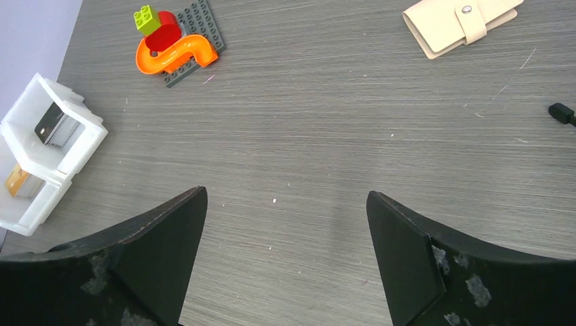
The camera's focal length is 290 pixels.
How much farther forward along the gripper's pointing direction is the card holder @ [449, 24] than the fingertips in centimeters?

That'd be 26.9 cm.

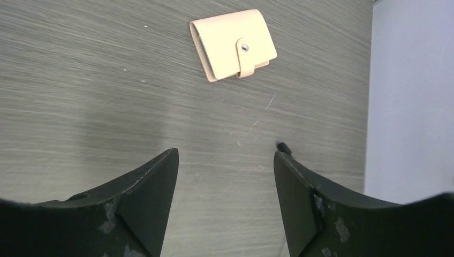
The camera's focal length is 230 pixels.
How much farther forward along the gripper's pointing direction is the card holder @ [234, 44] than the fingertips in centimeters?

That'd be 19.4 cm.

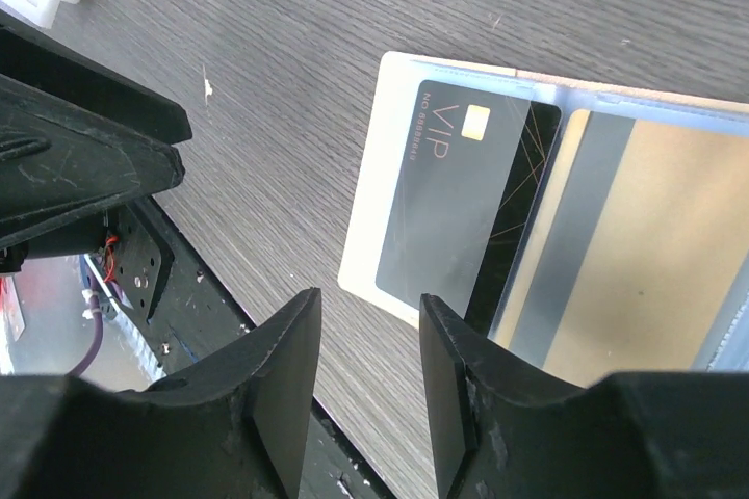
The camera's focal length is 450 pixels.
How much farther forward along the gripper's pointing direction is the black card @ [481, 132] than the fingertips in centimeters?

That'd be 5.4 cm.

